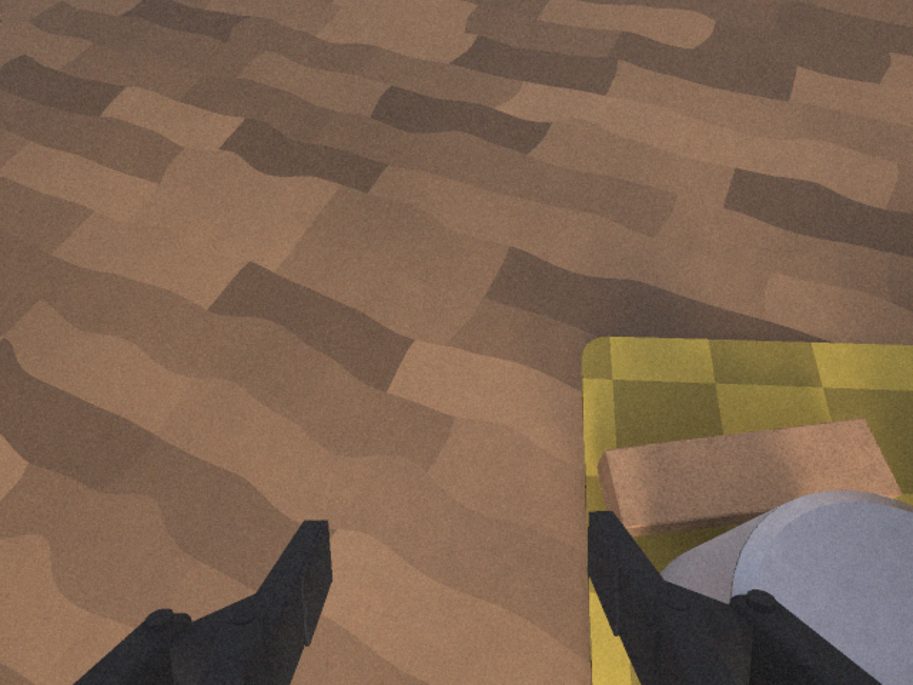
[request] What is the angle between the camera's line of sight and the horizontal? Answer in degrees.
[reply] About 61°
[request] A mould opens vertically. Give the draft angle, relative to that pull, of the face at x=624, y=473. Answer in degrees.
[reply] About 90°
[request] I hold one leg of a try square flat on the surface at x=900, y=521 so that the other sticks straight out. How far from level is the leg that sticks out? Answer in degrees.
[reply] About 90°
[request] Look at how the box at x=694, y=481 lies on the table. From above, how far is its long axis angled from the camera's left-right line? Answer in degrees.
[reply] About 6°
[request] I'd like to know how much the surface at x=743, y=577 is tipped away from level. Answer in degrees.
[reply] About 45°
